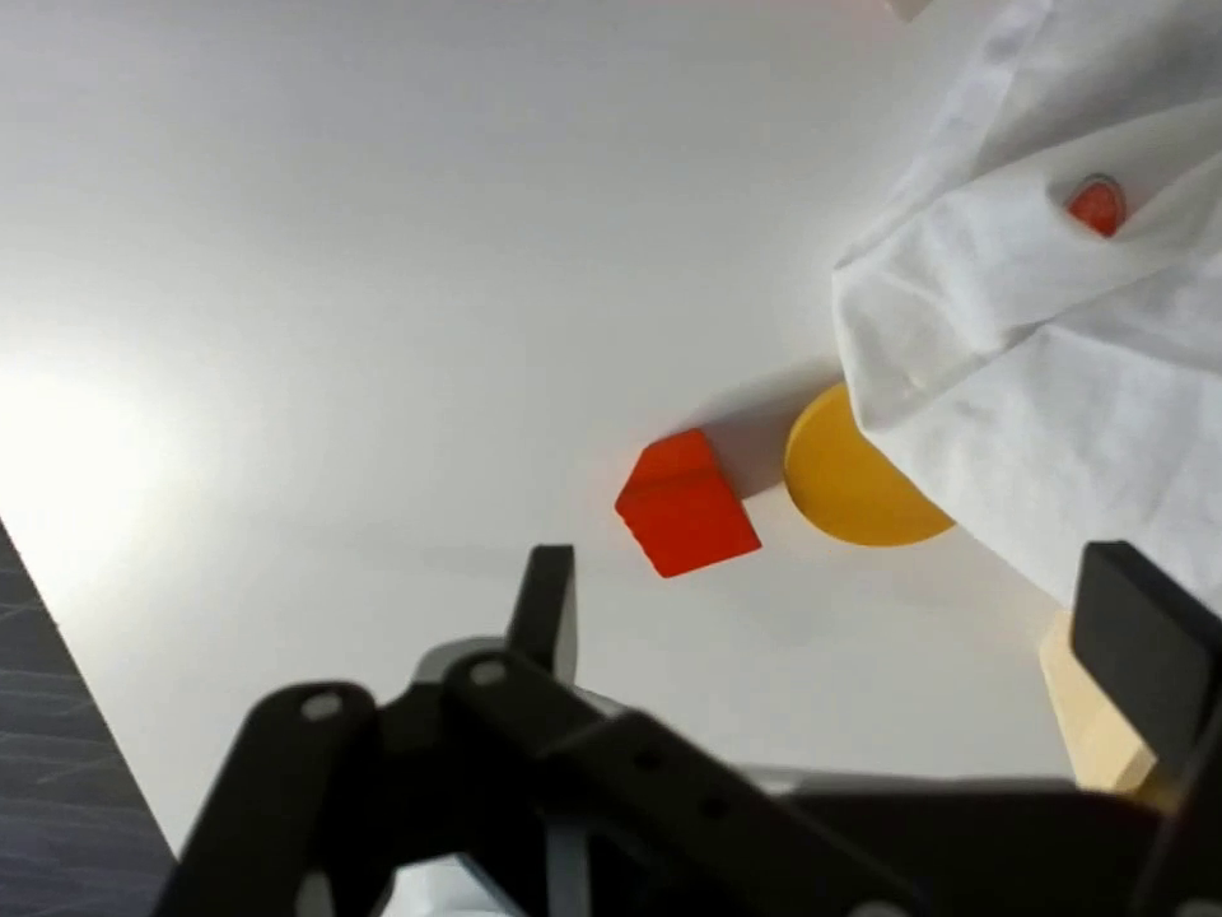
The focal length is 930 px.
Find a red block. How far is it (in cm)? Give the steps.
Location: (679, 507)
Endpoints: (647, 447), (709, 565)
Apparent span = √((709 − 647)² + (565 − 447)²) = 133 px
Actual span ≈ 4.9 cm
Distance from the camera = focal length × actual span ÷ apparent span = 930 × 4.9 ÷ 133 = 34.3 cm
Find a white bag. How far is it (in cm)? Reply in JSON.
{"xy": [1153, 386], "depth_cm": 22.1}
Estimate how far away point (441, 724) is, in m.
0.112
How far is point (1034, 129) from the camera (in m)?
0.240
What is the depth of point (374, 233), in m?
0.310
